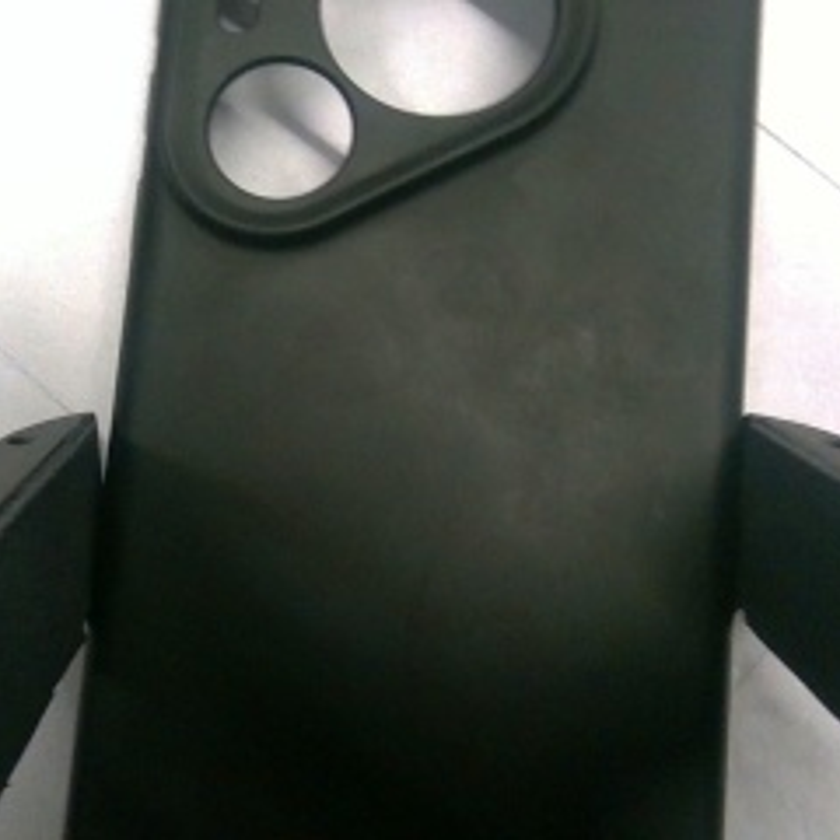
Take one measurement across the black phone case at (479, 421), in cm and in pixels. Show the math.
Real span ≈ 6.9 cm
Opposite edges: (118, 404), (733, 433)
Apparent span = √((733 − 118)² + (433 − 404)²) = 616 px
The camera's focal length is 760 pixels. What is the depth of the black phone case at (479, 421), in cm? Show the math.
Distance from the camera = focal length × real span ÷ apparent span = 760 × 6.9 ÷ 616 = 8.5 cm
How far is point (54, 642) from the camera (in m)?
0.075
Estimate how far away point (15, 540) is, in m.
0.066
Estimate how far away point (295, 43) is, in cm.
9.1
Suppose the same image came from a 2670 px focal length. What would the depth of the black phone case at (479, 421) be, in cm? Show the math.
Distance from the camera = focal length × real span ÷ apparent span = 2670 × 6.9 ÷ 616 = 29.9 cm
